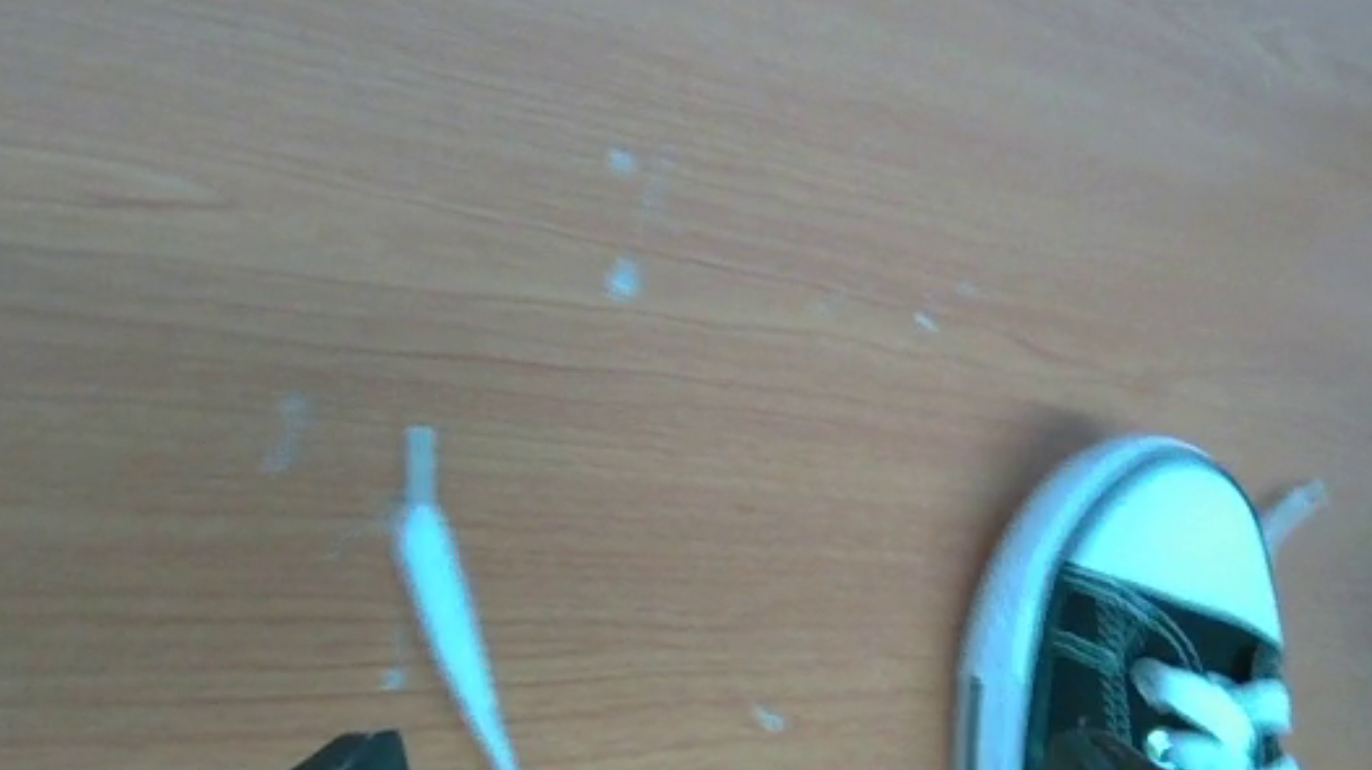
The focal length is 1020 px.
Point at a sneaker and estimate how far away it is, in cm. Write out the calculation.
Location: (1128, 617)
Endpoints: (957, 727), (1288, 710)
Apparent size = sqrt((1288 - 957)^2 + (727 - 710)^2) = 331 px
Physical size: about 8.4 cm
Distance = focal length * physical size / apparent size = 1020 * 8.4 / 331 = 25.9 cm
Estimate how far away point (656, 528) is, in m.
0.254
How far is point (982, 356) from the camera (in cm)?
32.4
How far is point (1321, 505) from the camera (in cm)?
37.3
